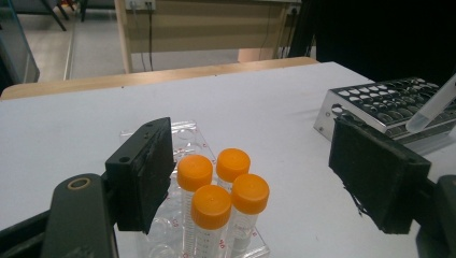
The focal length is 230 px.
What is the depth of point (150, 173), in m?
0.075
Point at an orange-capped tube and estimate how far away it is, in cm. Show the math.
Position in the image: (233, 158)
Edge pixels: (217, 179), (244, 151)
Span in the image = sqrt((244 - 217)^2 + (179 - 151)^2) = 39 px
Actual span ≈ 2.4 cm
Distance from the camera = focal length * actual span / span in the image = 230 * 2.4 / 39 = 14.2 cm
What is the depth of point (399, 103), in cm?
34.7
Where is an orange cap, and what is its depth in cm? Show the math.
Position in the image: (211, 201)
Edge pixels: (211, 185), (211, 229)
Span in the image = 229 - 185 = 44 px
Actual span ≈ 2.2 cm
Distance from the camera = focal length * actual span / span in the image = 230 * 2.2 / 44 = 11.5 cm
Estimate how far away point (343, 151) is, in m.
0.092
